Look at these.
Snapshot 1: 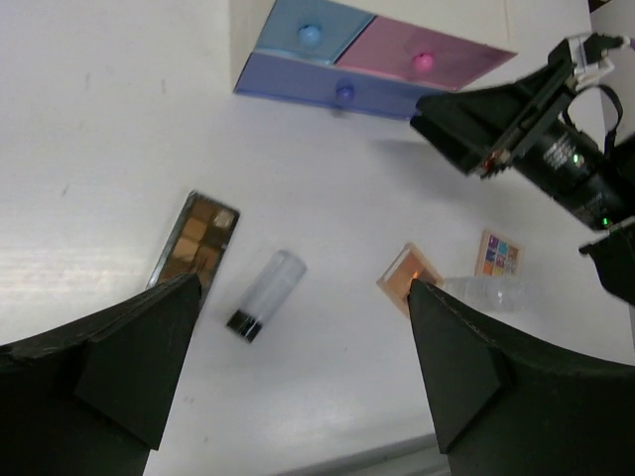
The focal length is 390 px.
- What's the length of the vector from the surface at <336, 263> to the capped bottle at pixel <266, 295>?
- 101 mm
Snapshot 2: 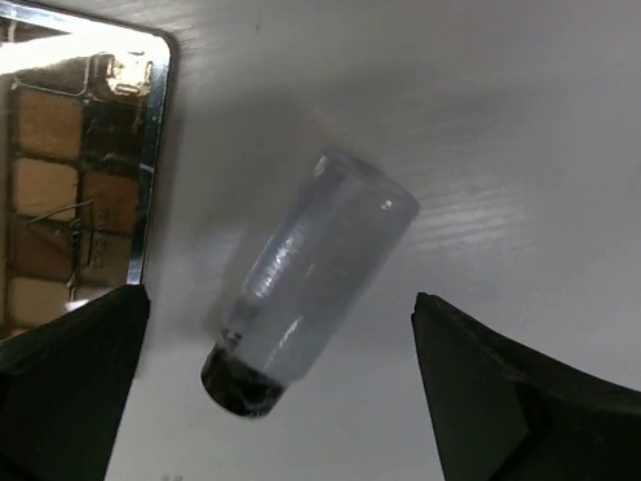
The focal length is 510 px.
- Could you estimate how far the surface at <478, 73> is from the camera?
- 165 mm
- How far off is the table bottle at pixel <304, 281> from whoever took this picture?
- 152 mm
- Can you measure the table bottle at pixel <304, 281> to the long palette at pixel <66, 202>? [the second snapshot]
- 80 mm
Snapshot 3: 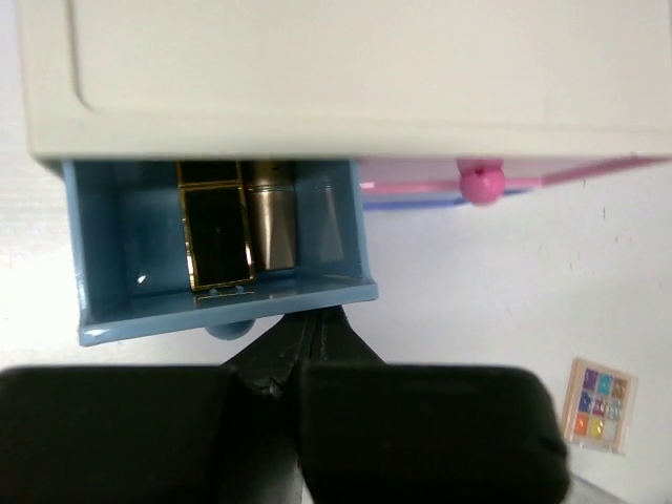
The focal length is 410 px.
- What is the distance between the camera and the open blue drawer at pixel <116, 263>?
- 126 mm
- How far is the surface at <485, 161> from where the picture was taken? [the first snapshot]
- 348 mm
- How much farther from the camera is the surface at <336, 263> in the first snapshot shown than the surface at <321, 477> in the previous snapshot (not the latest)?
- 202 mm
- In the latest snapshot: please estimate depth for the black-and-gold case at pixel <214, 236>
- 134 mm
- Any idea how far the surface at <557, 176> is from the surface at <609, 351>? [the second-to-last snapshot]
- 88 mm
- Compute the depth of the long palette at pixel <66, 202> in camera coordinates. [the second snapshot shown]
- 158 mm
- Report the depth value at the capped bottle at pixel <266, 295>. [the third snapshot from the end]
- 360 mm
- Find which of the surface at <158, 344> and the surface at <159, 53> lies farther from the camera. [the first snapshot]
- the surface at <159, 53>
